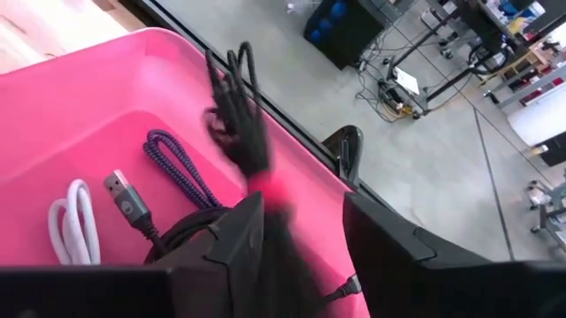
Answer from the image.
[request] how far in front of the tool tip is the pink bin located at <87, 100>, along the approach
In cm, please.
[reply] 7.0 cm
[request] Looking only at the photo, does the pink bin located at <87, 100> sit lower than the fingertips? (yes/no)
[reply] no
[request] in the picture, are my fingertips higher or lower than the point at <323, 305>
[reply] higher
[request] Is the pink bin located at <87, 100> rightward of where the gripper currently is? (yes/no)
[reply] no
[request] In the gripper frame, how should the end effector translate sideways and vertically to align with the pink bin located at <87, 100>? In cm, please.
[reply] left by 12.3 cm, up by 2.9 cm
